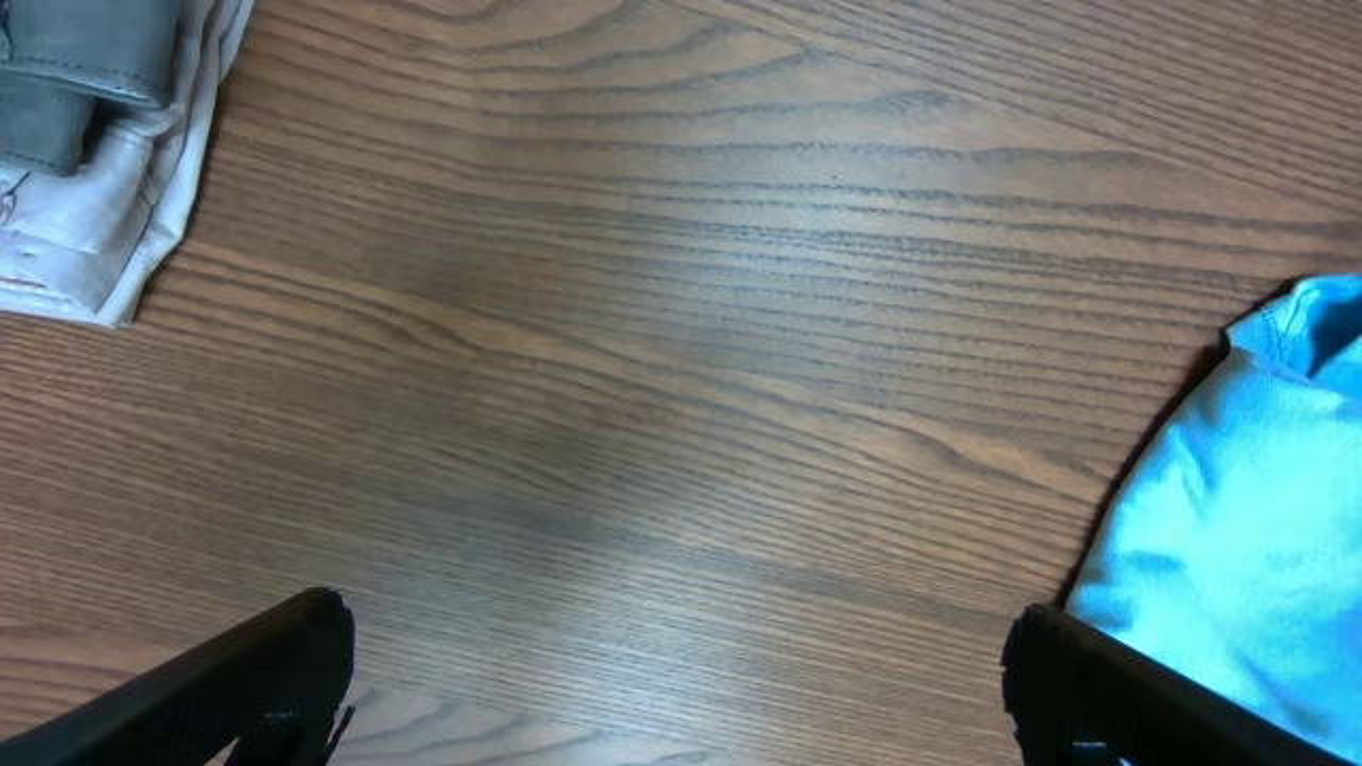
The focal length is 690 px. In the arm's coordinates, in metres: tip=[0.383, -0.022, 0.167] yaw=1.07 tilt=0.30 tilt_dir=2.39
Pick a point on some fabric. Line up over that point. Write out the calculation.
Fabric: at (1222, 567)
Spot straight below the gripper: (647, 396)
Error right in the image ≈ 0.235 m
Error up in the image ≈ -0.070 m
Image right, in the arm's axes = (cos(yaw), sin(yaw)) = (cos(1.07), sin(1.07)) = (0.480, 0.877)
Image up, in the arm's axes = (-sin(yaw), cos(yaw)) = (-0.877, 0.480)
Move = error right · image right + error up · image up = 0.235 · (0.480, 0.877) + (-0.070) · (-0.877, 0.480) = (0.174, 0.172) m
Goal = tip + move = (0.383, -0.022) + (0.174, 0.172) = (0.557, 0.150) m
Length of the move = √(0.174² + 0.172²) = 0.245 m
Lined up already (within 0.02 m)? 0.245 ≥ 0.02, so no
